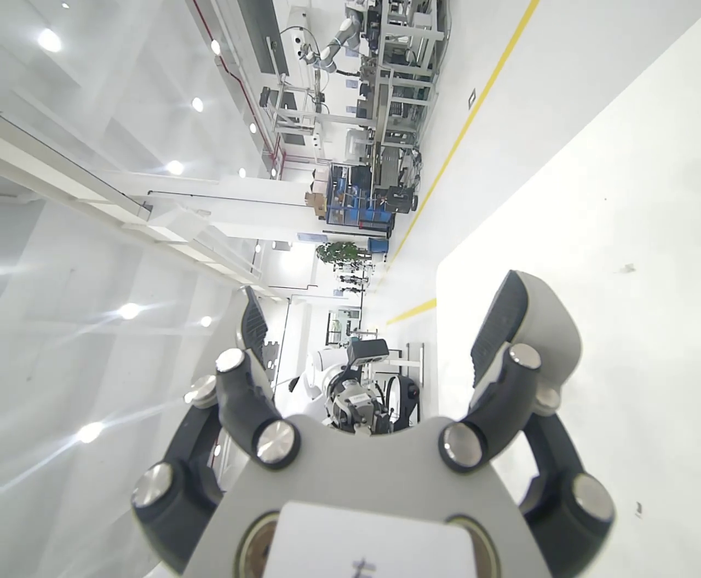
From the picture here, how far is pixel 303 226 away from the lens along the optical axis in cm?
564.5

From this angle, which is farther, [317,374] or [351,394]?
[317,374]

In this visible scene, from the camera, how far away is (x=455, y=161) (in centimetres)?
249.9

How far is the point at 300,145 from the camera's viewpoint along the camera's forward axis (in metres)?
6.449

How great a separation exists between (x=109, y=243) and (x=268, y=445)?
5.859 metres

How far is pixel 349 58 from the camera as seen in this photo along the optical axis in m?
3.407

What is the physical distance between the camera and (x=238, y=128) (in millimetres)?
5780

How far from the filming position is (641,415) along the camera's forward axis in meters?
0.208

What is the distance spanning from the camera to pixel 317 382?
49.8cm

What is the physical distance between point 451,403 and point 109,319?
18.193 feet

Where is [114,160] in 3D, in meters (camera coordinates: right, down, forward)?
(-3.978, -1.705, 3.758)

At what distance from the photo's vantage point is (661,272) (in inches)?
8.03

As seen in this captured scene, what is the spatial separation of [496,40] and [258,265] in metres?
7.002

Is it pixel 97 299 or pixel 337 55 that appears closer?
pixel 337 55

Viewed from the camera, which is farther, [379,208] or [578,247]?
[379,208]

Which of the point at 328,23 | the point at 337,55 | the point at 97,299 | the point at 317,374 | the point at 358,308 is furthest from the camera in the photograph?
the point at 358,308

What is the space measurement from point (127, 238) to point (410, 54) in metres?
5.445

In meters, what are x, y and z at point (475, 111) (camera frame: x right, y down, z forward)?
(0.922, -1.414, 2.166)

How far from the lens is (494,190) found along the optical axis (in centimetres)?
176.3

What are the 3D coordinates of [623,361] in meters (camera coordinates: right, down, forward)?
(0.235, 0.085, 0.227)

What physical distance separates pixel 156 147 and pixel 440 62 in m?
4.790

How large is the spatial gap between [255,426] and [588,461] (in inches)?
13.74

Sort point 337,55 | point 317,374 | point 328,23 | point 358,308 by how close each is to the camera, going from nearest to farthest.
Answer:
1. point 317,374
2. point 337,55
3. point 328,23
4. point 358,308
